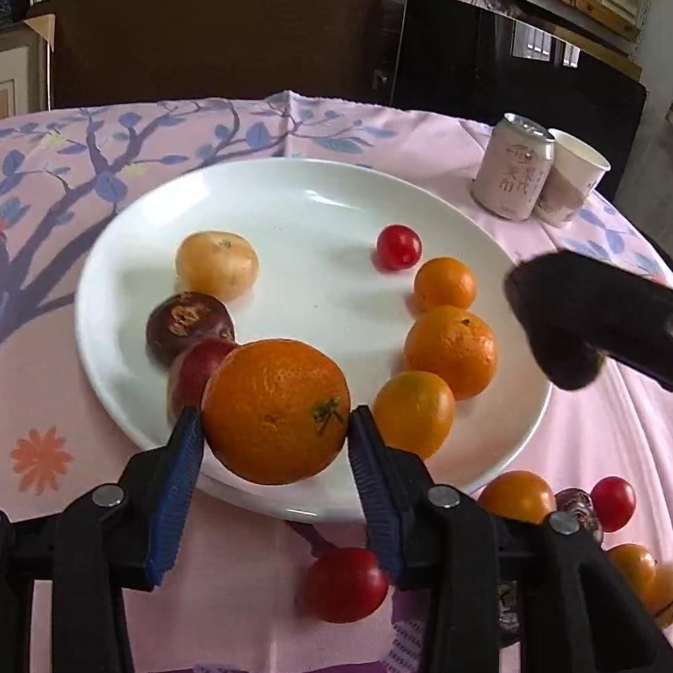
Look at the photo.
<question>how wide the small orange located at column 278, row 401 is? [centimeters] Round it. Number only.</question>
<answer>4</answer>
<question>Which object has the greater depth, the drink can located at column 519, row 157 or the small orange located at column 278, row 401?</question>
<answer>drink can</answer>
<question>Distance between the small orange located at column 278, row 401 and the paper cup located at column 576, row 172 please
[centimeters] Round it. Number only.</question>
<answer>37</answer>
<question>what is distance of the white plate located at column 312, row 218 to the camera
[centimeters] Round it. Number only.</question>
<answer>29</answer>
